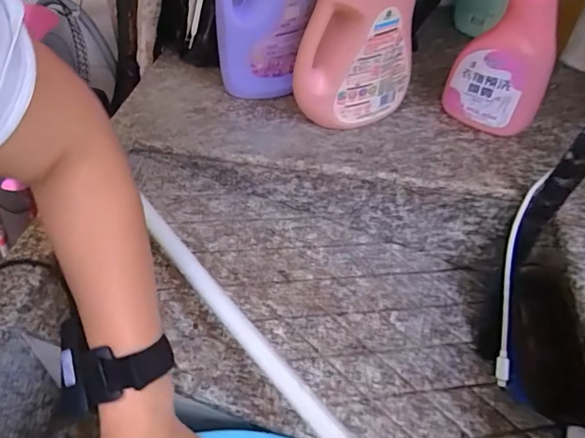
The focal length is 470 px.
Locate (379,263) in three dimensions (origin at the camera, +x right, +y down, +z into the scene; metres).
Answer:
(0.092, 0.048, 0.564)

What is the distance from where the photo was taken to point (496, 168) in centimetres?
53.0

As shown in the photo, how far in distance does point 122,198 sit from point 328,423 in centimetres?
20.3

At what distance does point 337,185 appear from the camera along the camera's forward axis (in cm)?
54.3

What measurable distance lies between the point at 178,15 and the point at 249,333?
481mm

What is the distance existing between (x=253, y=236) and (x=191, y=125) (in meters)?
0.160

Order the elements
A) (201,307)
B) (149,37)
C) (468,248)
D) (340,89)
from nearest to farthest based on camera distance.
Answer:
(201,307) → (340,89) → (468,248) → (149,37)

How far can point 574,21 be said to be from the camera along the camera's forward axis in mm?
638

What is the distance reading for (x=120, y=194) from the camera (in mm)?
292

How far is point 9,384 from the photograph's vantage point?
42.3cm

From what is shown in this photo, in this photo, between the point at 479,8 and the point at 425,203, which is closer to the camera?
the point at 425,203

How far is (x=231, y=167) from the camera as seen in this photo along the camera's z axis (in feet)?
1.797

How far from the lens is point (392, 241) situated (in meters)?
0.589

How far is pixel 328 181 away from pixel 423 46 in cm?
30.8

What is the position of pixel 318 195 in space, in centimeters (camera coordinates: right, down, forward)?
(2.6, -2.9, 56.0)

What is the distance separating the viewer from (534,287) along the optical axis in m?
0.554

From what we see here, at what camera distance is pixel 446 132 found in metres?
0.569

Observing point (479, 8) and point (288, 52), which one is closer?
point (288, 52)

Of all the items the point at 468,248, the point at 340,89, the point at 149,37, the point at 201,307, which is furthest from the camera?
the point at 149,37

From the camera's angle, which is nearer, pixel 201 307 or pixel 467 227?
pixel 201 307

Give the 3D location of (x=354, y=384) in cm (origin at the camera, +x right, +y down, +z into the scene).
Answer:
(5.1, 14.9, 46.3)

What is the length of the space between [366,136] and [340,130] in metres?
0.031

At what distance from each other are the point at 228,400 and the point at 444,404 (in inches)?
7.96
